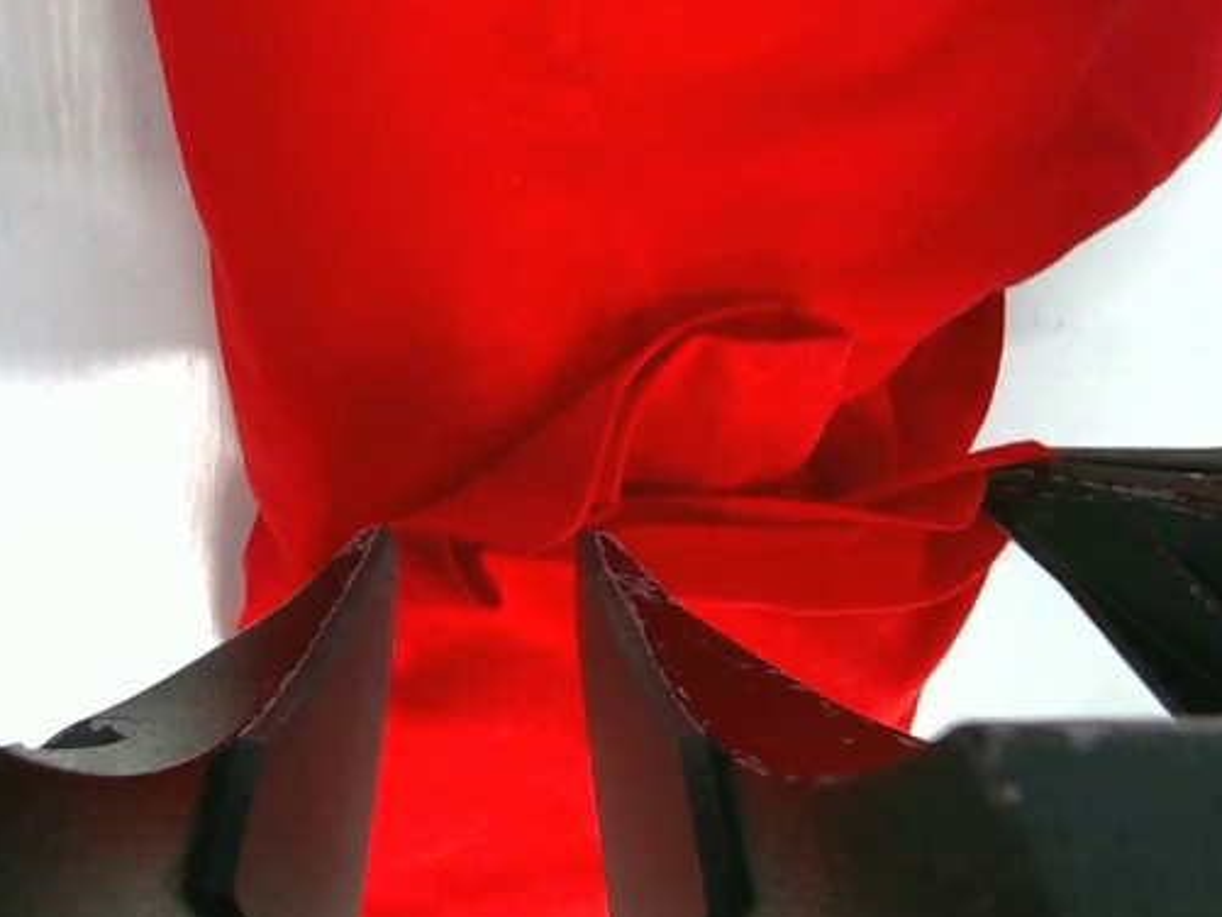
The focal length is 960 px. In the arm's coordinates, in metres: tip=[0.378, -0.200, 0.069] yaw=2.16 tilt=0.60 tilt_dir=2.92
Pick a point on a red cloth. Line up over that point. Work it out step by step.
Red cloth: at (630, 169)
Going straight down, the gripper lands at: (411, 466)
Gap right in the image ≈ 0.049 m
Gap up in the image ≈ 0.047 m
Image right, in the arm's axes = (cos(yaw), sin(yaw)) = (cos(2.16), sin(2.16)) = (-0.556, 0.831)
Image up, in the arm's axes = (-sin(yaw), cos(yaw)) = (-0.831, -0.556)
Move = gap right × image right + gap up × image up = 0.049 × (-0.556, 0.831) + 0.047 × (-0.831, -0.556) = (-0.066, 0.015) m
Goal = tip + move = (0.378, -0.200) + (-0.066, 0.015) = (0.312, -0.185) m
Distance to move = √((-0.066)² + 0.015²) = 0.068 m
Lined up already (within 0.02 m)? 0.068 ≥ 0.02, so no
